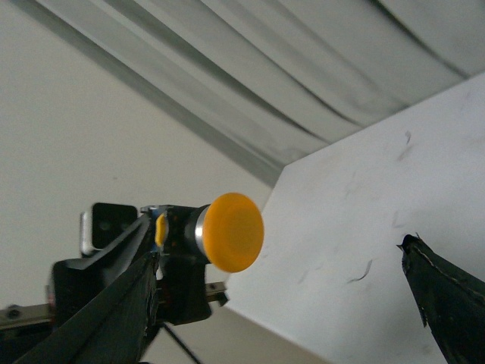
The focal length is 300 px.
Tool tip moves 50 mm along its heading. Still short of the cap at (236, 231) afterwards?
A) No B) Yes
A) No
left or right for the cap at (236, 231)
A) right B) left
B) left
